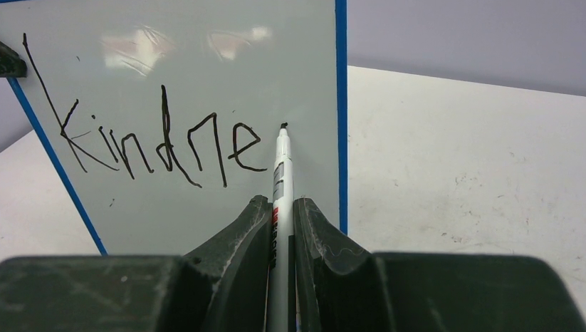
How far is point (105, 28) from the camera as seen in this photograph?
0.565 feet

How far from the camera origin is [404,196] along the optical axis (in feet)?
1.322

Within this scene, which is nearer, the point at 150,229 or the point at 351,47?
the point at 150,229

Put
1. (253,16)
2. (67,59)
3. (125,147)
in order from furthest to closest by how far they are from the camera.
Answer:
1. (125,147)
2. (67,59)
3. (253,16)

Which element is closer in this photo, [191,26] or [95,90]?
[191,26]

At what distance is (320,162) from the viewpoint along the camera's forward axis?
0.201 metres

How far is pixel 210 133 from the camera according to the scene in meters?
0.199

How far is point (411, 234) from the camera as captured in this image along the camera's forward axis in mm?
366

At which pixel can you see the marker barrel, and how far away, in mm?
(280, 173), 157 mm

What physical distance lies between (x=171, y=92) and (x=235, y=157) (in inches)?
2.19

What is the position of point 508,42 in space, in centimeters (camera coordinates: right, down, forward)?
(35.5, -20.4, 50.8)

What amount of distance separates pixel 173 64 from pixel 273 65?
0.193 ft

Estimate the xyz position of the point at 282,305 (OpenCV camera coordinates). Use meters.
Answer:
(-0.003, 0.043, 0.095)

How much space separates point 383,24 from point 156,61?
0.508 m

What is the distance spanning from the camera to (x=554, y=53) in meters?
0.492

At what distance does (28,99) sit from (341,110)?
20.4 cm

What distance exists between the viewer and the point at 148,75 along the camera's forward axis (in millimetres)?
183

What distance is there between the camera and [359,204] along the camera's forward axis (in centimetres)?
40.3
